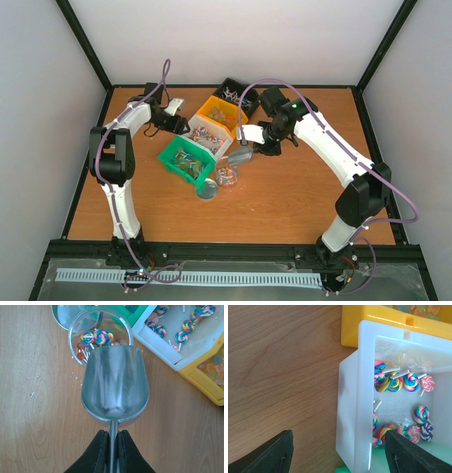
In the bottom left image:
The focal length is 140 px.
depth check: the metal scoop at <114, 382> vs the surface at <68, 417>, which is farther
Tell me briefly. Answer: The surface at <68, 417> is further.
Check whether the distance from the camera to the surface at <145, 430> is below 70 centimeters. Write 1 for yes and 0 for no. Answer: 1
Say which is nearer to the lens: the surface at <108, 381> or the surface at <204, 433>. Tell me briefly. Answer: Closer: the surface at <108, 381>
